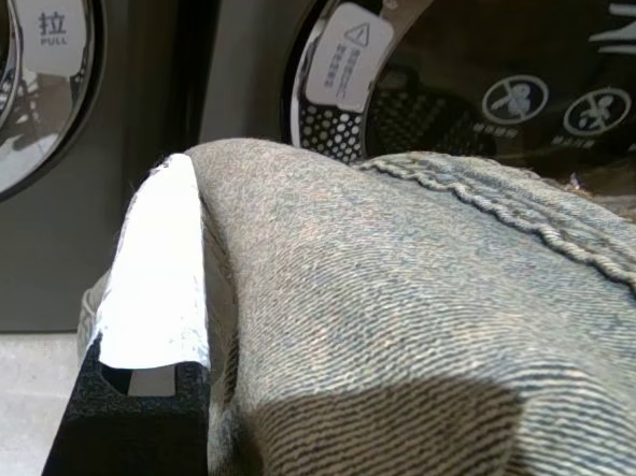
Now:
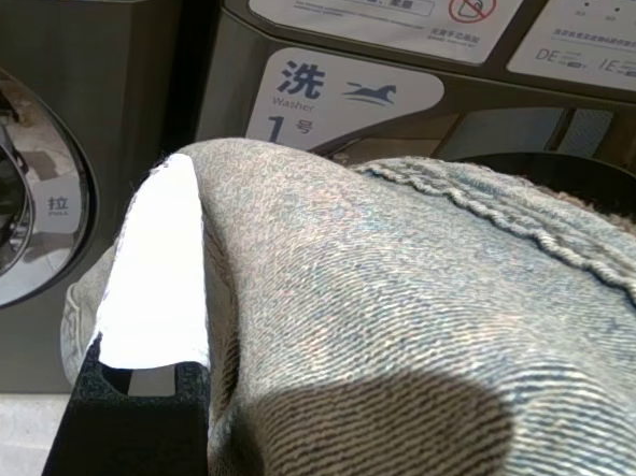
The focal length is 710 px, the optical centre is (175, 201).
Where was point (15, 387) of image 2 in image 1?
[18, 325]
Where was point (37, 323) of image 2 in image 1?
[37, 228]
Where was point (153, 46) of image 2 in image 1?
out of view
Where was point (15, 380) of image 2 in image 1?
[17, 315]
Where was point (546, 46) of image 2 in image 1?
out of view
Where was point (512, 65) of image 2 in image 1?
out of view
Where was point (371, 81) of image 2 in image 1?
out of view
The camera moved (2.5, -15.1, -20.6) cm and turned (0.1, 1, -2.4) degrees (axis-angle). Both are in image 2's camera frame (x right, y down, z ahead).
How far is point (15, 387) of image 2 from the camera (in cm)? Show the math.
Match in image 1: (18, 325)
Lens distortion: small
Corrected for the turn = (18, 325) rotated by (-0.1, -1, 2.4) degrees = (0, 320)
Disparity in y = 320 - 387 = -67 px
Pixels from centre = 320 - 201 = 119 px
Depth = (focal length * move down - pixels from centre * move ahead) / disparity = (710 * (-15.1) - 119 * (-20.6)) / (-67) = (-10721 - (-2451.4)) / (-67) = -8269.6 / (-67) = 123.4 cm
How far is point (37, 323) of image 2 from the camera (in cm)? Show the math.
Match in image 1: (37, 228)
Lens distortion: small
Corrected for the turn = (37, 228) rotated by (-0.1, -1, 2.4) degrees = (23, 223)
Disparity in y = 223 - 323 = -100 px
Pixels from centre = 223 - 201 = 22 px
Depth = (focal length * move down - pixels from centre * move ahead) / disparity = (710 * (-15.1) - 22 * (-20.6)) / (-100) = (-10721 - (-453.2)) / (-100) = -10267.8 / (-100) = 102.7 cm
